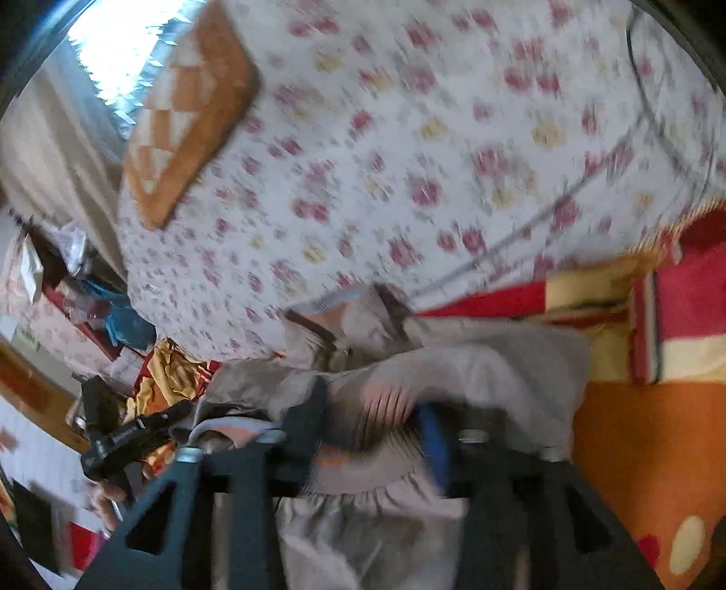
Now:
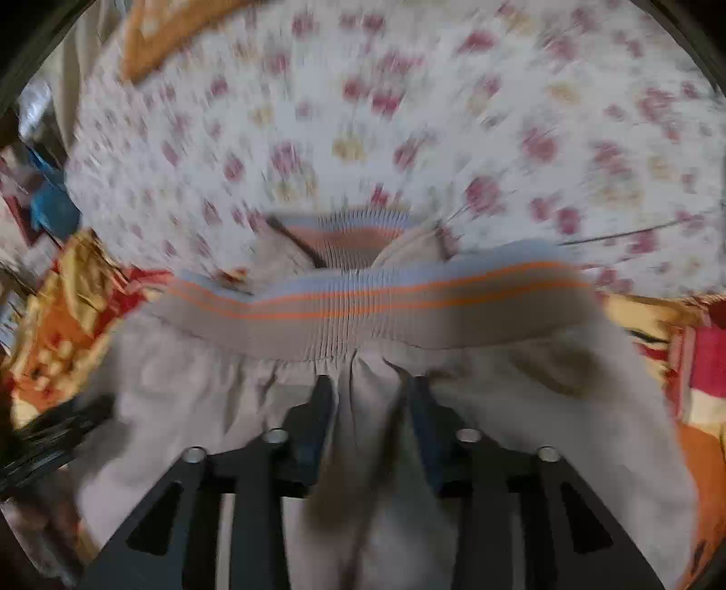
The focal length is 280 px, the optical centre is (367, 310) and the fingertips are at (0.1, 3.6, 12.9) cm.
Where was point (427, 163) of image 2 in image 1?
[359, 246]
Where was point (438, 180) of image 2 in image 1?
[370, 256]
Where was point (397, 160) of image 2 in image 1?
[342, 250]
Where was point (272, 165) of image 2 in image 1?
[276, 276]
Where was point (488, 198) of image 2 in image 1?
[406, 254]
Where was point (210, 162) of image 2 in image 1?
[238, 280]
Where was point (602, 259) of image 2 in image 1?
[527, 253]
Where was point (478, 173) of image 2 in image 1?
[391, 240]
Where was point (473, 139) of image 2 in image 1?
[379, 214]
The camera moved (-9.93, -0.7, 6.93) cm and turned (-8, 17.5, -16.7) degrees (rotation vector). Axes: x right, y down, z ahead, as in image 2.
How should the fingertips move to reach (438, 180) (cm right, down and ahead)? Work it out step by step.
Match in image 1: (370, 256)
Lens distortion: large, but it mostly cancels out here
Without the rotation = (370, 256) rotated by (8, -17.5, 16.7) degrees = (305, 202)
Shift in x = 305 - 438 = -133 px
Pixels from centre = 305 - 367 = -62 px
Depth = (focal length * move right - pixels from centre * move ahead) / shift = (280 * (-9.93) - (-62) * 6.93) / (-133) = (-2780.4 - (-429.66)) / (-133) = -2350.74 / (-133) = 17.7 cm
Right of the camera ~ 5.0 cm
Down from the camera ~ -9.2 cm
Offset = (right, down, depth) - fingertips = (5.0, -9.2, 17.7) - (0.1, 3.6, 12.9) = (4.9, -12.8, 4.8) cm
If I closed now, would that point be between the fingertips? no
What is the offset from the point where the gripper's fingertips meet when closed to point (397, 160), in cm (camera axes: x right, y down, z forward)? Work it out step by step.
Match in image 1: (342, 250)
Lens distortion: large, but it mostly cancels out here
Without the rotation = (342, 250) rotated by (8, -17.5, 16.7) degrees = (276, 183)
Shift in x = 276 - 397 = -121 px
Pixels from centre = 276 - 367 = -91 px
Depth = (focal length * move right - pixels from centre * move ahead) / shift = (280 * (-9.93) - (-91) * 6.93) / (-121) = (-2780.4 - (-630.63)) / (-121) = -2149.77 / (-121) = 17.8 cm
Right of the camera ~ 2.1 cm
Down from the camera ~ -10.7 cm
Offset = (right, down, depth) - fingertips = (2.1, -10.7, 17.8) - (0.1, 3.6, 12.9) = (2.0, -14.3, 4.9) cm
If I closed now, would that point be between the fingertips? no
